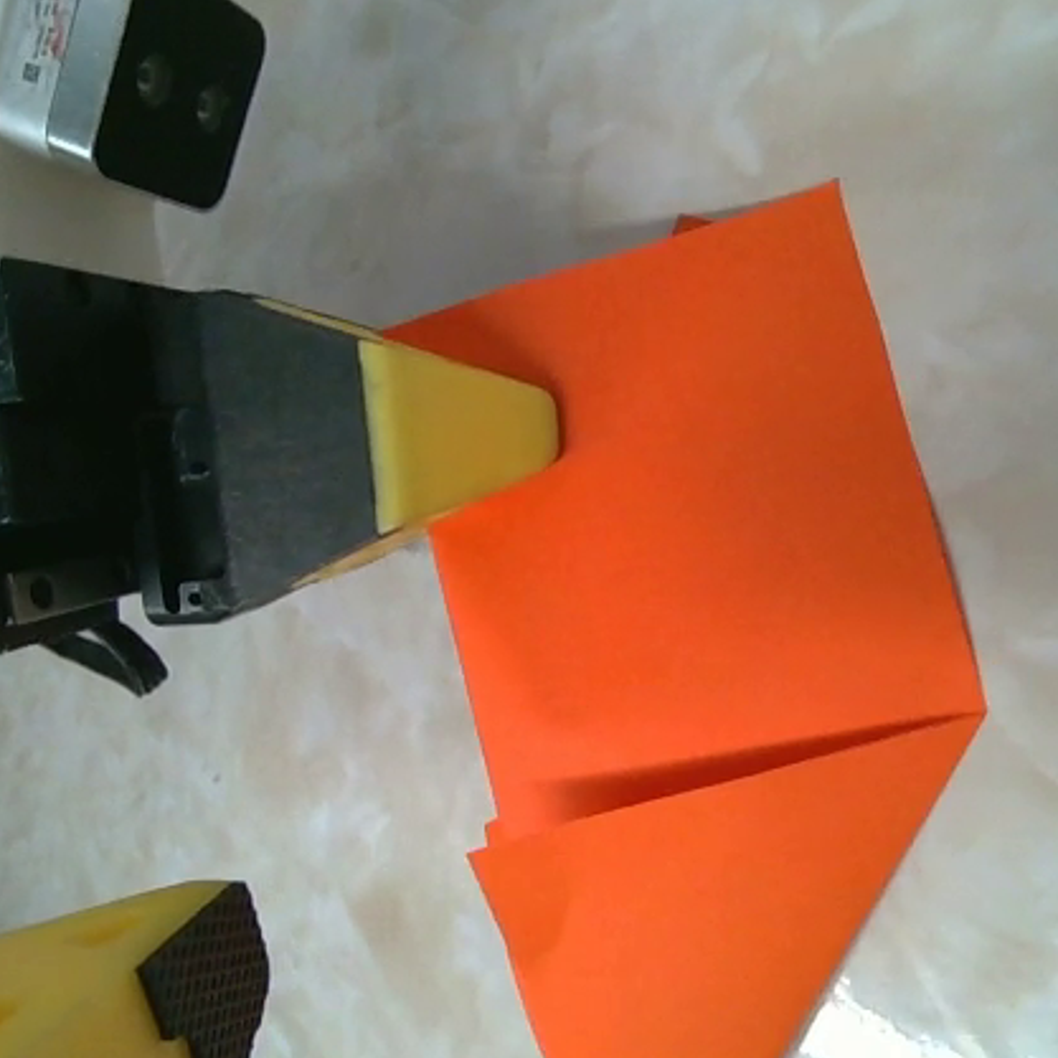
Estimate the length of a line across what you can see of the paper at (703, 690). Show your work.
True span ≈ 15.1 cm
Edge pixels: (582, 267), (800, 1029)
Span in pixels = sqrt((800 - 582)^2 + (1029 - 267)^2) = 793 px
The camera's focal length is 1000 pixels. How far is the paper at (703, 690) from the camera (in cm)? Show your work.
Depth = focal length * true span / span in pixels = 1000 * 15.1 / 793 = 19.0 cm
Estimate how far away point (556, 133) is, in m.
0.246
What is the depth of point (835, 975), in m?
0.177
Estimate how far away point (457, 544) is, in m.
0.207
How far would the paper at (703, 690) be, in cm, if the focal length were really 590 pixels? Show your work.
Depth = focal length * true span / span in pixels = 590 * 15.1 / 793 = 11.2 cm
